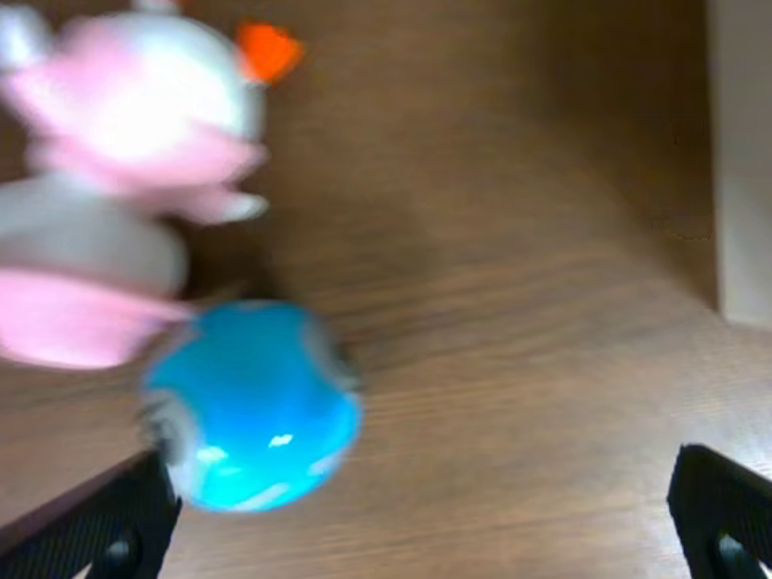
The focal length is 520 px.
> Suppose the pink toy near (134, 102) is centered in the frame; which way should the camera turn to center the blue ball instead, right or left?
right
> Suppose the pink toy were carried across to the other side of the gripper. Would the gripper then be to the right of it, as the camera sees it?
no
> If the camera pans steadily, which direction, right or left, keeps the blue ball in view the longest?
left
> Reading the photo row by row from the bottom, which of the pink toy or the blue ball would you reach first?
the blue ball
